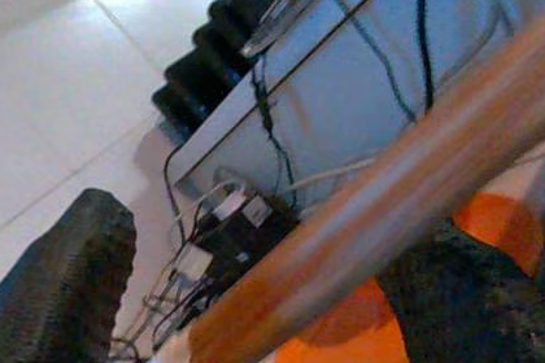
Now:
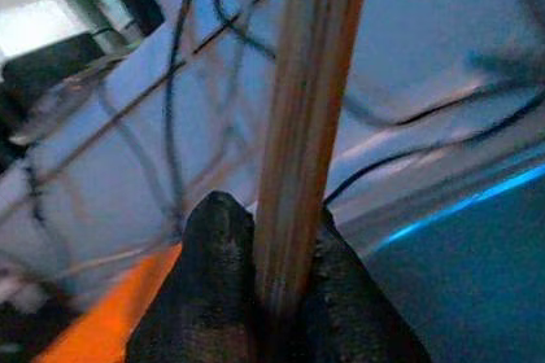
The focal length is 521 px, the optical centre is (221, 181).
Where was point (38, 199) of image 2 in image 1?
[265, 111]
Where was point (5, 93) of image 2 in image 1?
[225, 8]
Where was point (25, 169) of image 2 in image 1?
[251, 81]
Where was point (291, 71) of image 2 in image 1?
moved
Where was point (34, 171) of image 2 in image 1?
[260, 83]
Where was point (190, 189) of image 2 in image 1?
[439, 85]
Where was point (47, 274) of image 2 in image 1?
[268, 189]
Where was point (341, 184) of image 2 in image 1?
out of view
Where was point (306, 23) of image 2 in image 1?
moved
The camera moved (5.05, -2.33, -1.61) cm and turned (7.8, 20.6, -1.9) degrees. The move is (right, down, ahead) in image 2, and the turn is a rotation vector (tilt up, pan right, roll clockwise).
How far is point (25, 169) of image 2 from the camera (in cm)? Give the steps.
Same point in image 1: (251, 81)
Lens distortion: small
Without the rotation = (251, 81) rotated by (-7.8, -20.6, 1.9) degrees = (62, 149)
Disparity in x = 62 - 25 = 37 px
Pixels from centre = 62 - 221 = -159 px
Depth = (focal length · move right - pixels from centre · move ahead) / disparity = (521 · 5.05 - (-159) · (-1.61)) / 37 = (2631.05 - 255.99) / 37 = 2375.06 / 37 = 64.2 cm
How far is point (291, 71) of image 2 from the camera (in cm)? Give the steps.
Same point in image 1: it moved, so can't triangulate
Depth ≈ 6.5 cm
